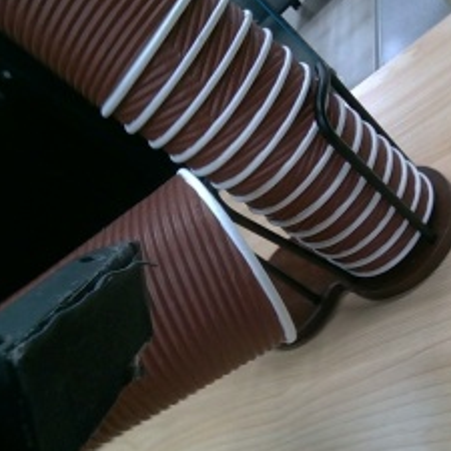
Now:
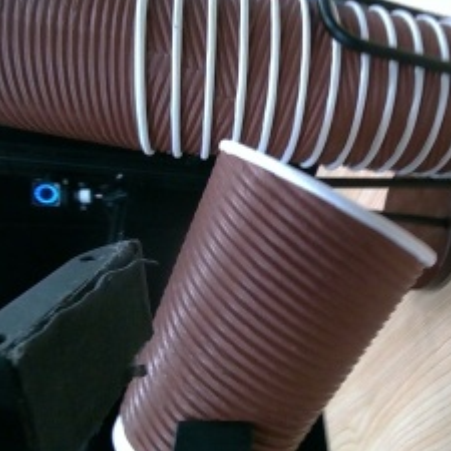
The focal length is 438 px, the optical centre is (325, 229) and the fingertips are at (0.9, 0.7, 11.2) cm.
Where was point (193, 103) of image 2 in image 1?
[177, 103]
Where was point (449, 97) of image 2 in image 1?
[374, 210]
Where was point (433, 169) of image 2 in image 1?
[333, 255]
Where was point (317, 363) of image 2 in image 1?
[173, 381]
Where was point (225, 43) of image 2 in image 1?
[232, 74]
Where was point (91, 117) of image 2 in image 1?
[75, 58]
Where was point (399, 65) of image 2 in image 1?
[351, 168]
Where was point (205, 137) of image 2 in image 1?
[168, 134]
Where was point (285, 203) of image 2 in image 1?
[217, 249]
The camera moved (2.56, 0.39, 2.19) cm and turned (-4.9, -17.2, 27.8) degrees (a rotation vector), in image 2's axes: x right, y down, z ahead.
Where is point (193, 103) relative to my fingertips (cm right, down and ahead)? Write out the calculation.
In image 1: (177, 103)
Lens distortion: small
Without the rotation = (177, 103) rotated by (4.9, 17.2, -27.8) degrees = (260, 123)
Shift in x = 260 − 193 = 67 px
Pixels from centre = 260 − 325 = -65 px
Depth = (focal length × move right − pixels from centre × move ahead) / shift = (438 × 2.56 − (-65) × 2.19) / 67 = (1121.28 − (-142.35)) / 67 = 1263.63 / 67 = 18.9 cm
Right of the camera = (x − centre x) × depth / focal length = (193 − 325) × 18.9 / 438 = -5.7 cm
Down from the camera = (y − centre y) × depth / focal length = (103 − 229) × 18.9 / 438 = -5.4 cm
From the fingertips = (right, down, depth) − fingertips = (-5.7, -5.4, 18.9) − (0.9, 0.7, 11.2) = (-6.6, -6.1, 7.7) cm
Between the fingers? no
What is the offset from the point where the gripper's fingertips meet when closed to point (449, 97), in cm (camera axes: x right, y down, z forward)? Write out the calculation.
In image 1: (374, 210)
Lens distortion: small
Without the rotation = (374, 210) rotated by (4.9, 17.2, -27.8) degrees = (486, 115)
Shift in x = 486 − 449 = 37 px
Pixels from centre = 486 − 325 = 161 px
Depth = (focal length × move right − pixels from centre × move ahead) / shift = (438 × 2.56 − 161 × 2.19) / 37 = (1121.28 − 352.59) / 37 = 768.69 / 37 = 20.8 cm
Right of the camera = (x − centre x) × depth / focal length = (449 − 325) × 20.8 / 438 = 5.9 cm
Down from the camera = (y − centre y) × depth / focal length = (97 − 229) × 20.8 / 438 = -6.3 cm
From the fingertips = (right, down, depth) − fingertips = (5.9, -6.3, 20.8) − (0.9, 0.7, 11.2) = (5.0, -7.0, 9.6) cm
Between the fingers? no
